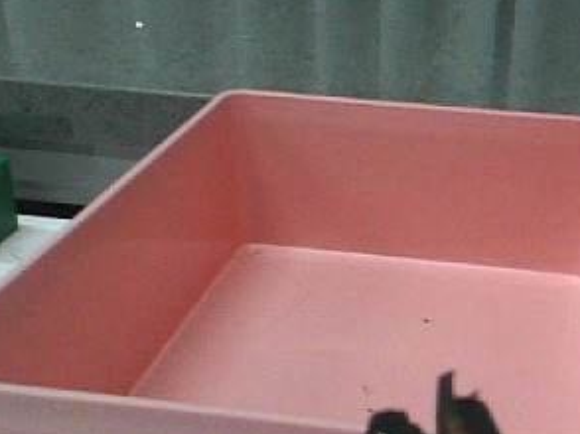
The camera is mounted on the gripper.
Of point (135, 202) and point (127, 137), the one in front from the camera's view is point (135, 202).
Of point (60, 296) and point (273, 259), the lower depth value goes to point (60, 296).
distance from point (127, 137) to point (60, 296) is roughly 9 inches
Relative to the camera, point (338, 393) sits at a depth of 19 inches.
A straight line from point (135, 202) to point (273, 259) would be 6 inches long.
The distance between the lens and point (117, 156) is 25 inches.
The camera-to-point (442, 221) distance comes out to 23 inches.
